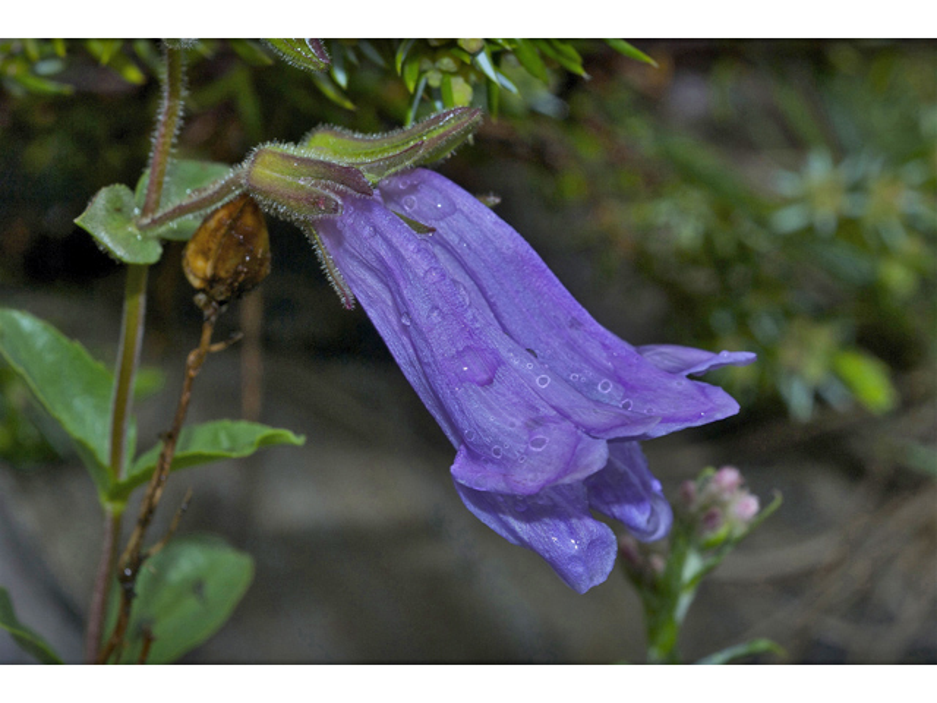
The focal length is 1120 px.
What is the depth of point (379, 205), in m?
0.083
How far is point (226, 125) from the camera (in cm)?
13.0
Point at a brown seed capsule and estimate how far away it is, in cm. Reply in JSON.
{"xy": [229, 251], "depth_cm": 8.2}
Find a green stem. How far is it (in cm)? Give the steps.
Location: (133, 344)
Edges: (90, 661), (173, 50)
Size in the image = sqrt((173 - 90)^2 + (661 - 50)^2) = 617 px
True size: about 5.0 cm
Distance from the camera = focal length * true size / size in the image = 1120 * 5.0 / 617 = 9.1 cm
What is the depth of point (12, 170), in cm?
11.8
